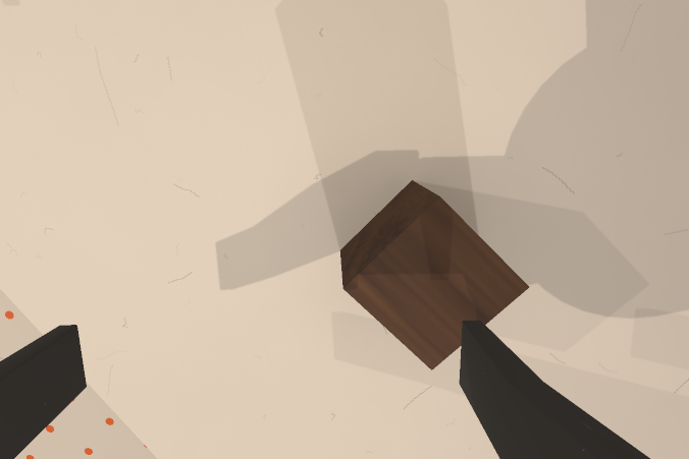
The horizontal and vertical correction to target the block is 1.6in to the right and 0.7in up.
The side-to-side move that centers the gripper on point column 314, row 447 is 0.4in to the right.
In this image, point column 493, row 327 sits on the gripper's right.
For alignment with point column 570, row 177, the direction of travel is right.
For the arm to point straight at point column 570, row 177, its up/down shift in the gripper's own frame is 1.6in up.
